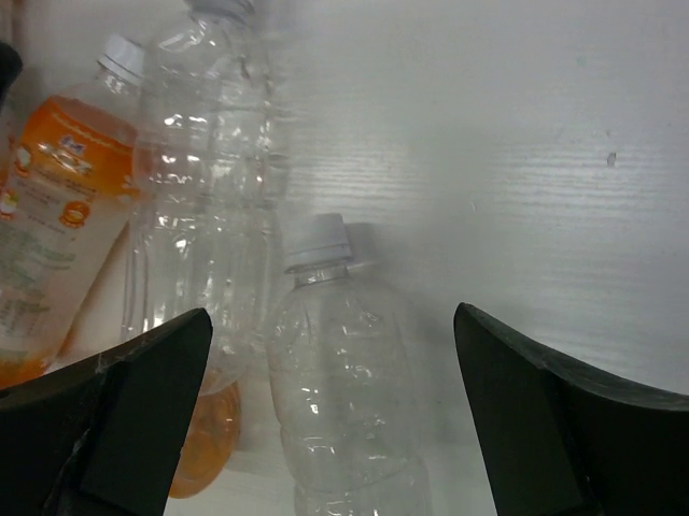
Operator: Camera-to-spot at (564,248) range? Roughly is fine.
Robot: I'd estimate 20 centimeters.
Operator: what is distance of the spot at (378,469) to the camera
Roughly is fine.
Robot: Its depth is about 21 centimeters.
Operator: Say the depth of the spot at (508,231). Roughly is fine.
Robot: That's 20 centimeters.
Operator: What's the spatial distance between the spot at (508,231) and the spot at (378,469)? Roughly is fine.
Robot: That's roughly 13 centimeters.
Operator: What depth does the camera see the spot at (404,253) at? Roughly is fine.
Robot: Estimated at 22 centimeters.
